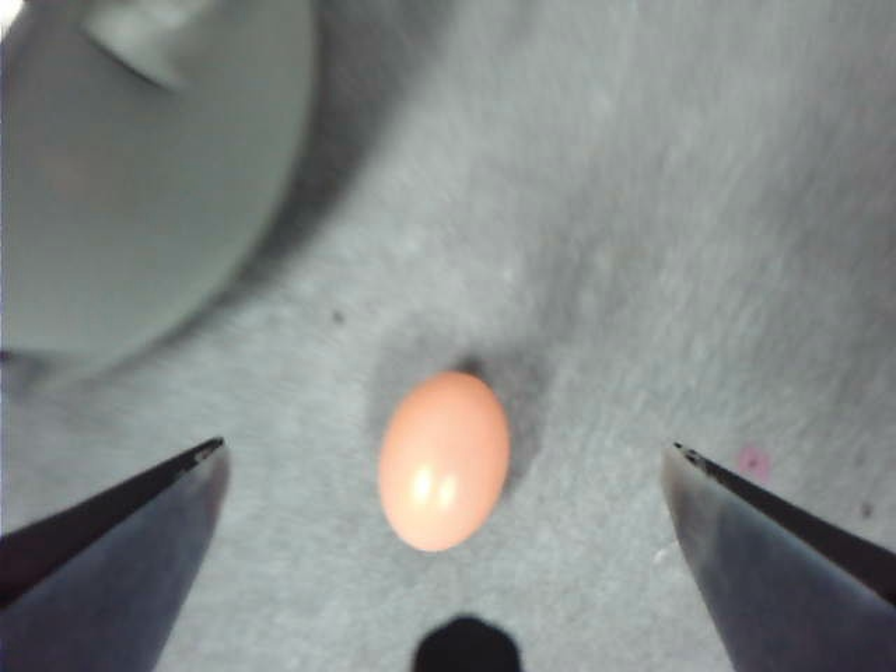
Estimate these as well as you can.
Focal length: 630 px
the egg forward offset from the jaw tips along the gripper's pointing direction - 2.3 inches.
